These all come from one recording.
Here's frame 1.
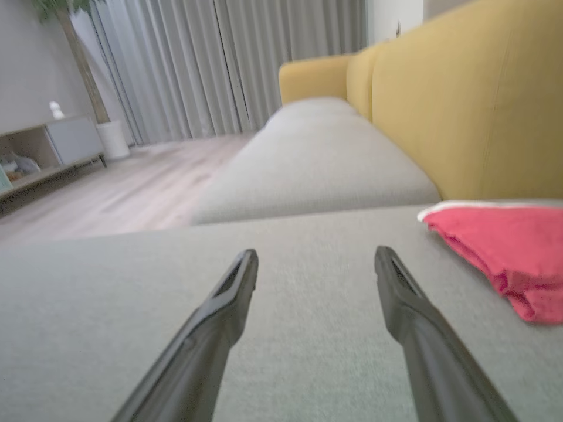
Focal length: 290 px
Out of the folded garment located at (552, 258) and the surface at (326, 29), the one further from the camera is the surface at (326, 29).
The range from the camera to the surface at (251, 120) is 3.68 m.
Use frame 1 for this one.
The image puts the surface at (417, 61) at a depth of 0.78 m.
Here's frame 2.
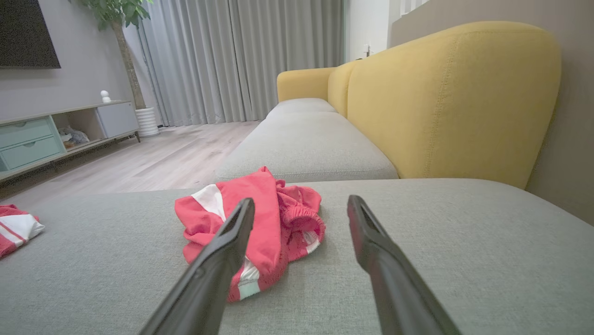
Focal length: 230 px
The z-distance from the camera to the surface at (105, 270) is 0.27 m.
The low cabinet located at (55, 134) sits 1.80 m from the camera.
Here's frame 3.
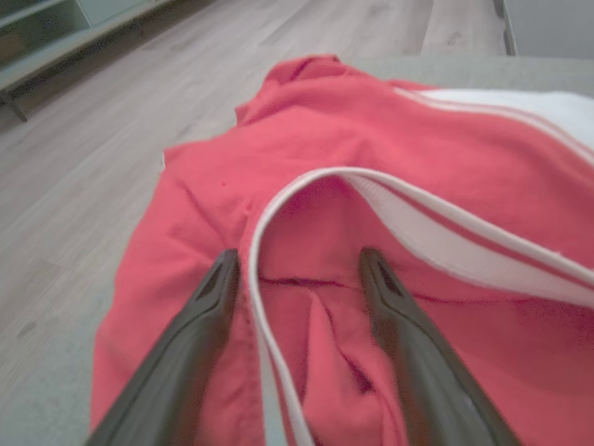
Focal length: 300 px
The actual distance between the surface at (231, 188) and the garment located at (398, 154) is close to 0.06 m.
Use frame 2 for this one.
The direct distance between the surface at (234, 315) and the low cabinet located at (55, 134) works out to 2.55 m.
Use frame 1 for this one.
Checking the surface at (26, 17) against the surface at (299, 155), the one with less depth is the surface at (299, 155).
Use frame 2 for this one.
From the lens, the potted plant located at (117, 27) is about 2.59 m away.
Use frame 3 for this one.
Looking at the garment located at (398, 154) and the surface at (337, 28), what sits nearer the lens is the garment located at (398, 154).
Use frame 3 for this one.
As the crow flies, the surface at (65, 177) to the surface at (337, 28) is 1.29 m.
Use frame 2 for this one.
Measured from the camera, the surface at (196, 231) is 0.26 m away.
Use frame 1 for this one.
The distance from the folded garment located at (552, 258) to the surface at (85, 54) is 4.18 m.
